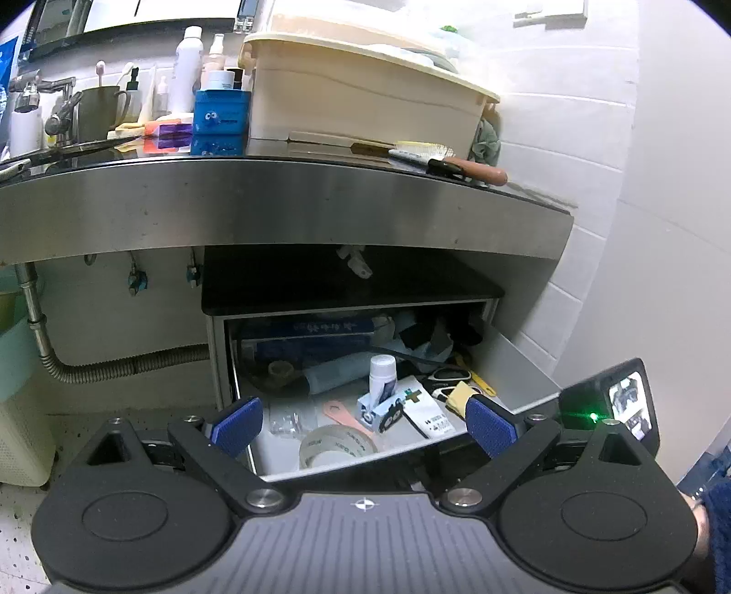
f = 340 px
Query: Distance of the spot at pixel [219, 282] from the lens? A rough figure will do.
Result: 40 cm
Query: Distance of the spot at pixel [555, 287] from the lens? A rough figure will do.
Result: 46 cm
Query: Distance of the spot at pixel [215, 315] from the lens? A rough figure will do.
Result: 36 cm
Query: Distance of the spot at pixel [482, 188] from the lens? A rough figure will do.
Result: 33 cm
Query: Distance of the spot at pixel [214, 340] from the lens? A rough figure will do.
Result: 37 cm
